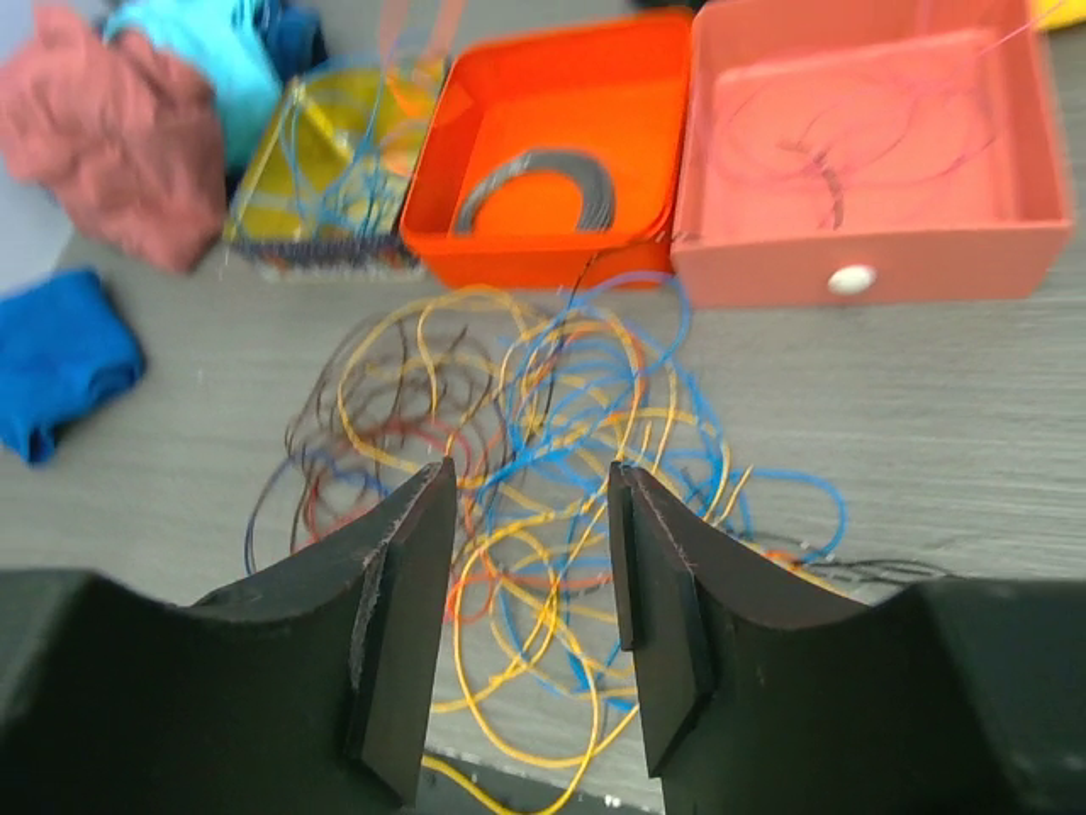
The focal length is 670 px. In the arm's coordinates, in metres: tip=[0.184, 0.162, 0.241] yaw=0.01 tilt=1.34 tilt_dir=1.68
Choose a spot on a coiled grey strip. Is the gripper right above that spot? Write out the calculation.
Coiled grey strip: pixel (574, 165)
Where the gripper would land: (695, 621)
Error right in the picture ≈ -0.059 m
Error up in the picture ≈ 0.323 m
Picture right, in the arm's axes = (cos(yaw), sin(yaw)) = (cos(0.01), sin(0.01)) = (1.000, 0.010)
Picture up, in the arm's axes = (-sin(yaw), cos(yaw)) = (-0.010, 1.000)
Move = error right · picture right + error up · picture up = -0.059 · (1.000, 0.010) + 0.323 · (-0.010, 1.000) = (-0.062, 0.322) m
Goal = tip + move = (0.184, 0.162) + (-0.062, 0.322) = (0.122, 0.484) m
Length of the move = √((-0.062)² + 0.322²) = 0.328 m
Lined up (within 0.02 m)? 0.328 ≥ 0.02, so no
